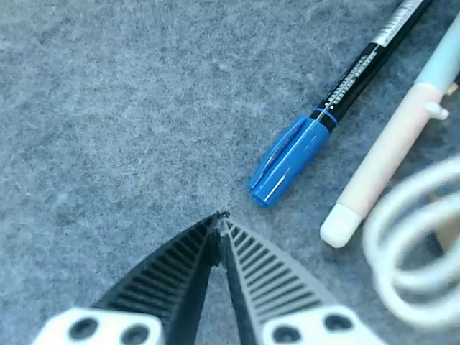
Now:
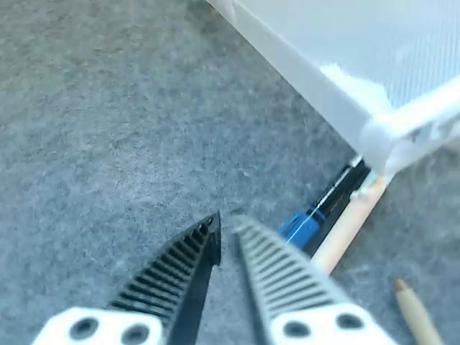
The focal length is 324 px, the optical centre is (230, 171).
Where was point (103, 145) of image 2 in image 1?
[24, 40]
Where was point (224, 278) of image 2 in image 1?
[200, 207]
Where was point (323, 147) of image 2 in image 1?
[331, 20]
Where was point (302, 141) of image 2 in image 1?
[300, 13]
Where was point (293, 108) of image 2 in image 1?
out of view
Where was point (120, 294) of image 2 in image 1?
on the gripper
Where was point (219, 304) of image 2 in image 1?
hidden
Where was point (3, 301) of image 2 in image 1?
out of view
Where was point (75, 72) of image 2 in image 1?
out of view
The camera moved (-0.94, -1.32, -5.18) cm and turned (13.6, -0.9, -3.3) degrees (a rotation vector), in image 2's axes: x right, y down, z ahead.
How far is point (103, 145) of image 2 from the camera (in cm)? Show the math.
Same point in image 1: (24, 40)
Lens distortion: small
With the camera's turn undone = (24, 40) rotated by (-13.6, 0.9, 3.3) degrees = (50, 113)
Parallax in x = 50 − 103 = -53 px
Pixels from centre = 50 − 230 = -180 px
Depth = (focal length × move right − pixels from centre × move ahead) ÷ parallax = (324 × (-0.94) − (-180) × (-5.18)) ÷ (-53) = (-304.56 − 932.4) ÷ (-53) = -1236.96 ÷ (-53) = 23.3 cm
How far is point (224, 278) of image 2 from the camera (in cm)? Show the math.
Same point in image 1: (200, 207)
Lens distortion: small
With the camera's turn undone = (200, 207) rotated by (-13.6, 0.9, 3.3) degrees = (199, 287)
Parallax in x = 199 − 224 = -25 px
Pixels from centre = 199 − 230 = -31 px
Depth = (focal length × move right − pixels from centre × move ahead) ÷ parallax = (324 × (-0.94) − (-31) × (-5.18)) ÷ (-25) = (-304.56 − 160.58) ÷ (-25) = -465.14 ÷ (-25) = 18.6 cm
